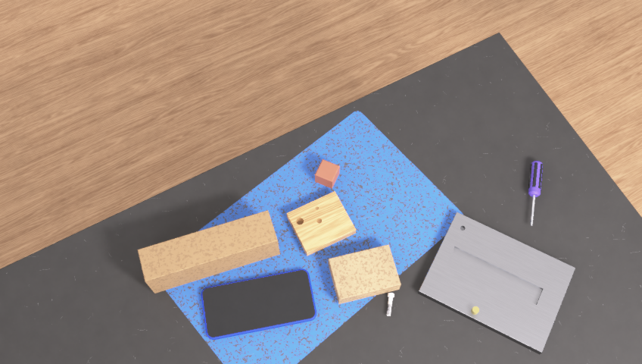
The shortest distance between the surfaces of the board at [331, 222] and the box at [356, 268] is 2.6 cm.
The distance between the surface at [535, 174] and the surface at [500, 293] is 19.9 cm.
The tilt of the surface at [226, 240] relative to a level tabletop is 0°.
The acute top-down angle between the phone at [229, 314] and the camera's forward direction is 79°.
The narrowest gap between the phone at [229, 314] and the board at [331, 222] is 2.2 cm.
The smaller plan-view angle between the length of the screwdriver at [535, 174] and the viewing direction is 12°.
